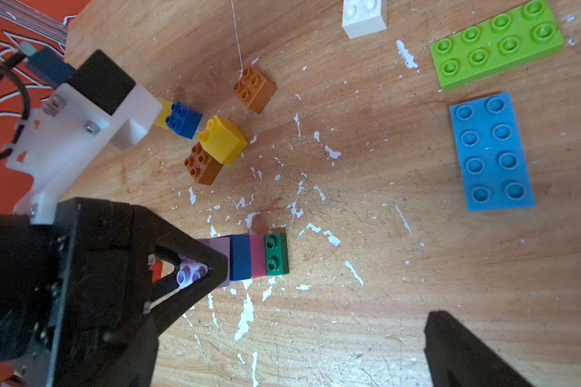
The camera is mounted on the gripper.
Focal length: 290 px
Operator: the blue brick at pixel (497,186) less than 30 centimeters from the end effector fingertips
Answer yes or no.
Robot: Yes
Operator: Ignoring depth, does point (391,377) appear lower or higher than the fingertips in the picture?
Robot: Lower
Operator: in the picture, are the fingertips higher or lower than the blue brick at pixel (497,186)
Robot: Lower
